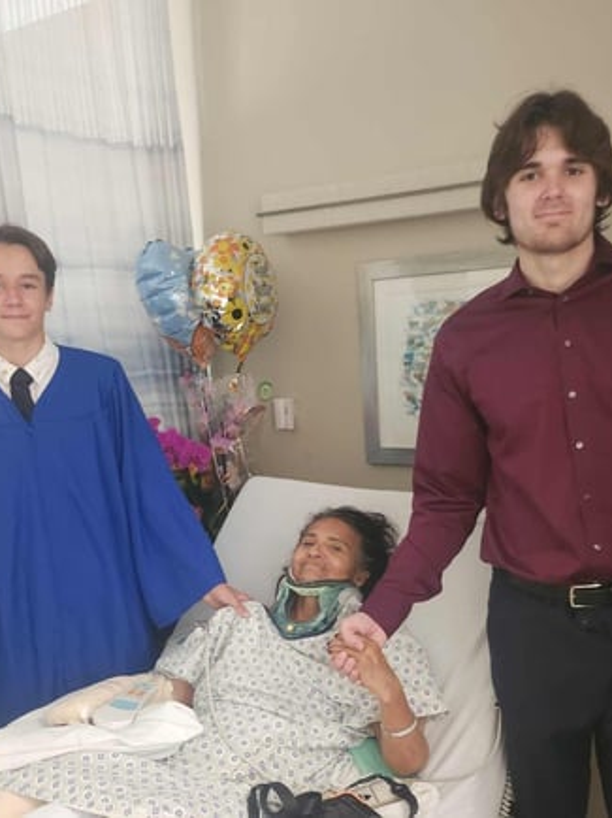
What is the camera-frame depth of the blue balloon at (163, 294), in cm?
208.6
